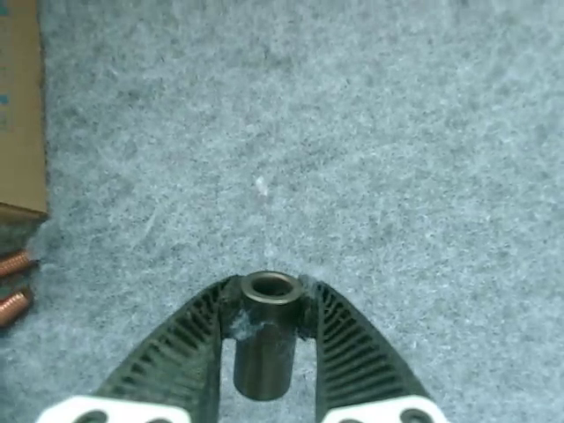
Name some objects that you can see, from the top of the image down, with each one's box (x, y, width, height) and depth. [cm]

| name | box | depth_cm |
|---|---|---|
| brown cardboard box | [0, 0, 47, 222] | 17.7 |
| copper threaded bolt | [0, 249, 35, 29] | 18.1 |
| copper threaded bolt | [0, 288, 33, 40] | 17.8 |

